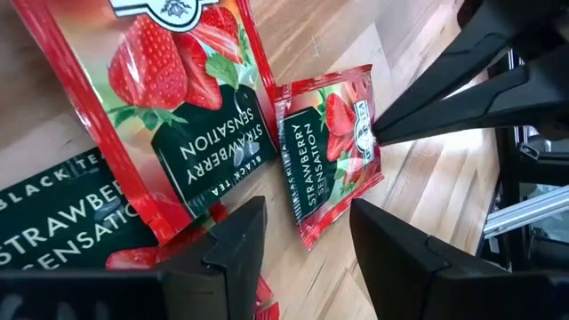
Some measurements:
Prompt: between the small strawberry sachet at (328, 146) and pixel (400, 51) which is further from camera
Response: pixel (400, 51)

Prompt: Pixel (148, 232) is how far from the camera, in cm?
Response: 7.7

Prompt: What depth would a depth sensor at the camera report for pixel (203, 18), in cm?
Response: 8.1

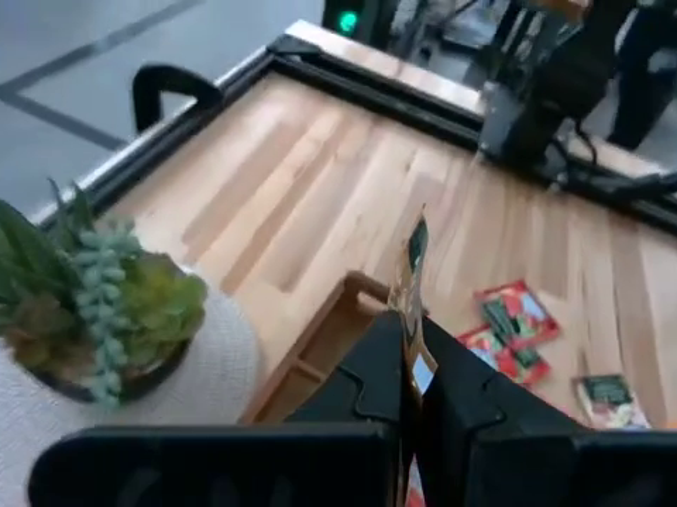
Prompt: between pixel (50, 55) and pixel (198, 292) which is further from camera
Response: pixel (50, 55)

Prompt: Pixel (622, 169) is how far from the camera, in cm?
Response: 65.1

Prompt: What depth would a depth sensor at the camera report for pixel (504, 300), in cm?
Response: 43.7

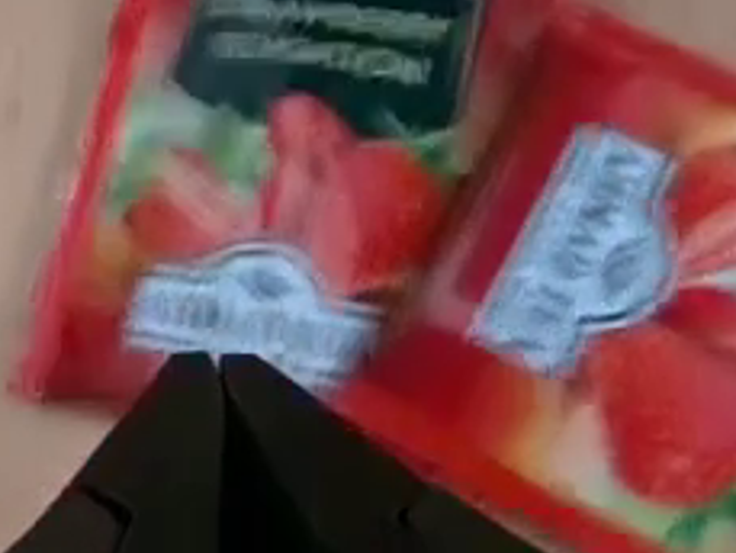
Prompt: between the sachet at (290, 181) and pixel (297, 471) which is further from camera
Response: sachet at (290, 181)

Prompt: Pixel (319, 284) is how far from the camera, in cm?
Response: 14.3

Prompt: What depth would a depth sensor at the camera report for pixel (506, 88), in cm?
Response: 14.9

